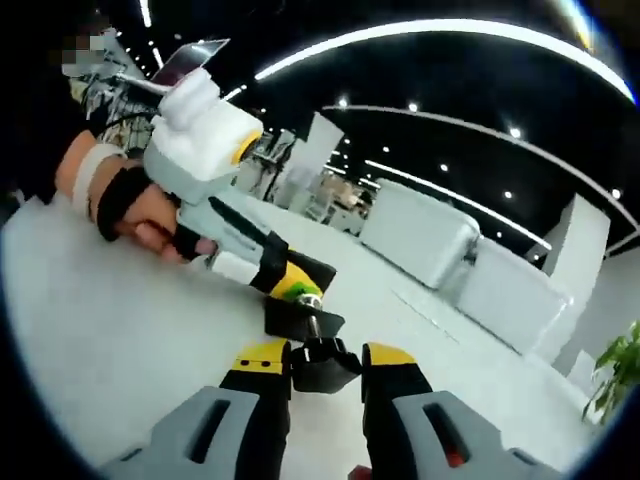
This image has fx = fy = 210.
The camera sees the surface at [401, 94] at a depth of 255 centimeters.
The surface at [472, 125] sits 199 centimeters from the camera.
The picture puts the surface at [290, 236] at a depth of 42 centimeters.
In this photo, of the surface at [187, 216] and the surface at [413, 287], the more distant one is the surface at [413, 287].
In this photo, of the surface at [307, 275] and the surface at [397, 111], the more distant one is the surface at [397, 111].
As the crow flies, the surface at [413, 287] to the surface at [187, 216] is 57 centimeters.
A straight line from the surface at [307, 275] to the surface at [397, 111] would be 361 centimeters long.
